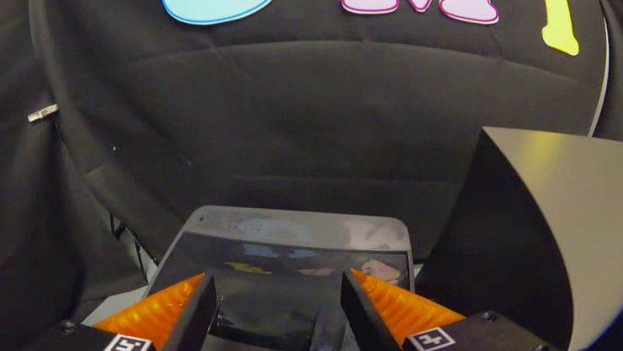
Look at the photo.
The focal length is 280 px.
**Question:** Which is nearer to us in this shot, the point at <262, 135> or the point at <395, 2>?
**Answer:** The point at <395, 2>.

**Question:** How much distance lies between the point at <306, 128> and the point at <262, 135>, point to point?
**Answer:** 0.110 meters.

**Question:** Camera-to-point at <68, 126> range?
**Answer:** 0.624 meters.

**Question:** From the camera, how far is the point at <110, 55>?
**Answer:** 0.516 meters.

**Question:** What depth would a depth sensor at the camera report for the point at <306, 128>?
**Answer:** 0.629 meters.

